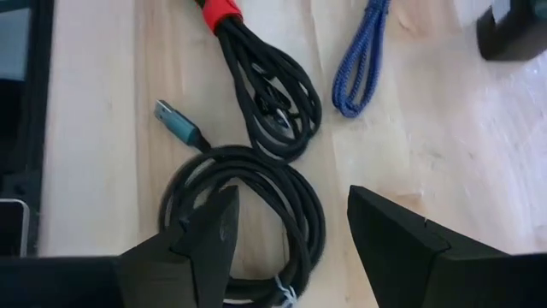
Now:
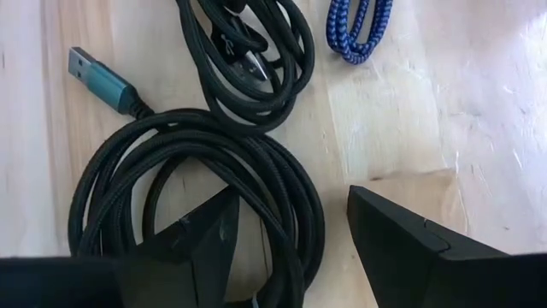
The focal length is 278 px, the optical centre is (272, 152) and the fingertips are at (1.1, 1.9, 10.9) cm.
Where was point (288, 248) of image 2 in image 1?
[300, 241]
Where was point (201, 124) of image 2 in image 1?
[244, 157]
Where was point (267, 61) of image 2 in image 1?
[290, 113]
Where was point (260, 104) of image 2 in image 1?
[286, 146]
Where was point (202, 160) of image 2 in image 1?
[244, 181]
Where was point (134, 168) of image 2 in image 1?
[198, 186]
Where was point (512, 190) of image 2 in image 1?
[463, 212]
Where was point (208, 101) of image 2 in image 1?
[251, 141]
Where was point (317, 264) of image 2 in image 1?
[319, 253]
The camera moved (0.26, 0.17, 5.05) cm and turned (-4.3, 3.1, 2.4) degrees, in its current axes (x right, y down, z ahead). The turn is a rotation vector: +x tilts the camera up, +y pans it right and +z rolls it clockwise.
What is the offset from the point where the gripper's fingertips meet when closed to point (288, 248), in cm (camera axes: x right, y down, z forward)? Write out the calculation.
Same point in image 1: (300, 241)
Lens distortion: small
Corrected for the turn = (300, 241) rotated by (4.3, -3.1, -2.4) degrees = (288, 217)
Parallax in y = 217 - 248 = -31 px
Pixels from centre = 217 - 152 = 65 px
Depth = (focal length · move down - pixels from centre · move ahead) / parallax = (278 · 0.17 - 65 · 5.05) / (-31) = (47.26 - 328.25) / (-31) = -280.99 / (-31) = 9.1 cm
Right of the camera = (x - centre x) · depth / focal length = (288 - 272) · 9.1 / 278 = 0.5 cm
Down from the camera = (y - centre y) · depth / focal length = (248 - 152) · 9.1 / 278 = 3.1 cm
Offset = (right, down, depth) - fingertips = (0.5, 3.1, 9.1) - (1.1, 1.9, 10.9) = (-0.6, 1.2, -1.8) cm
Between the fingers? yes
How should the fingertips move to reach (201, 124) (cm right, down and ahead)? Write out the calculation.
Same point in image 1: (244, 157)
Lens distortion: small
Corrected for the turn = (244, 157) rotated by (4.3, -3.1, -2.4) degrees = (228, 138)
Parallax in x = 228 - 201 = 27 px
Pixels from centre = 228 - 272 = -44 px
Depth = (focal length · move right - pixels from centre · move ahead) / parallax = (278 · 0.26 - (-44) · 5.05) / 27 = (72.28 - (-222.2)) / 27 = 294.48 / 27 = 10.9 cm
Right of the camera = (x - centre x) · depth / focal length = (201 - 272) · 10.9 / 278 = -2.8 cm
Down from the camera = (y - centre y) · depth / focal length = (124 - 152) · 10.9 / 278 = -1.1 cm
Offset = (right, down, depth) - fingertips = (-2.8, -1.1, 10.9) - (1.1, 1.9, 10.9) = (-3.9, -3.0, 0.0) cm
Between the fingers? no
